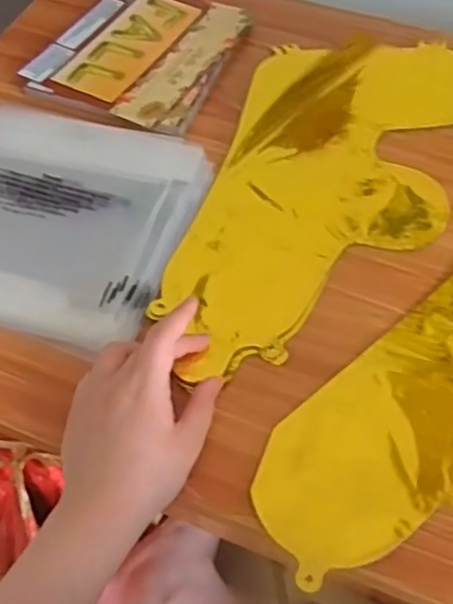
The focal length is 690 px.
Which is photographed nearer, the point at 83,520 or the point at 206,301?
the point at 83,520

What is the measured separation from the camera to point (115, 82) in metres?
0.67

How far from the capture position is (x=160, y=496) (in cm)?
44.0

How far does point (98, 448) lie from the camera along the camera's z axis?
0.44 metres

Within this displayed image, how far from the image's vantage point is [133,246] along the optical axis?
0.56 m

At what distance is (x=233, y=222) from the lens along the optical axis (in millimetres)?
579

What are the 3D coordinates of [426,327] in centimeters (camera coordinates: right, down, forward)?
(15.2, 1.9, 52.0)

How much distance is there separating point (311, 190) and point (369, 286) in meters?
0.11

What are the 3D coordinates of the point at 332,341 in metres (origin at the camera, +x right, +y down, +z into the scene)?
(0.080, 0.030, 0.517)

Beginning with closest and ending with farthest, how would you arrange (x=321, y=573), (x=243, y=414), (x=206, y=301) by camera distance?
(x=321, y=573), (x=243, y=414), (x=206, y=301)

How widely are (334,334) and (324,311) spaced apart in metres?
0.02

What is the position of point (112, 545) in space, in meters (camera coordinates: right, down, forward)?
(-0.070, 0.150, 0.428)

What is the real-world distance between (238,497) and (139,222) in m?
0.25

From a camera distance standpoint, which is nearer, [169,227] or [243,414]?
[243,414]

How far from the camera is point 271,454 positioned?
18.36 inches

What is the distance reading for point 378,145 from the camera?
0.63 metres

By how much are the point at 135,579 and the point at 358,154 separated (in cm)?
43.8

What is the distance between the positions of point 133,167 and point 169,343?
0.700 feet

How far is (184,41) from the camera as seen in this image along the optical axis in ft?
2.29

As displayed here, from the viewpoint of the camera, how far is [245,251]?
564mm

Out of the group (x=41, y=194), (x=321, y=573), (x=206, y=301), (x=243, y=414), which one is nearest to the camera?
(x=321, y=573)

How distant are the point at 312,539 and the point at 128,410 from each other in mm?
143

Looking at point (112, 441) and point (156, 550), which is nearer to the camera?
point (112, 441)
